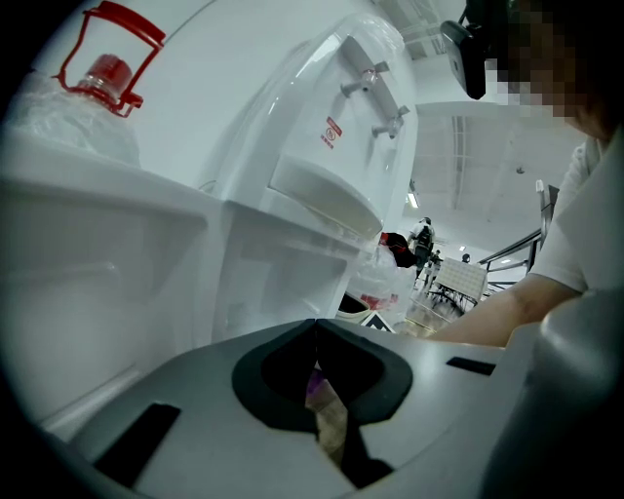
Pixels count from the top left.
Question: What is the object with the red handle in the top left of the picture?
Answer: It is a large clear plastic bottle with a red cap and a red carrying handle.

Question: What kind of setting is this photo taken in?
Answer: A large white indoor room

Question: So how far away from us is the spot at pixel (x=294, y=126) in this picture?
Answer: 4.9 inches.

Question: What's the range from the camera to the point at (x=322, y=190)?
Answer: 5.5 inches.

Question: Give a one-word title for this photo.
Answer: Dispenser

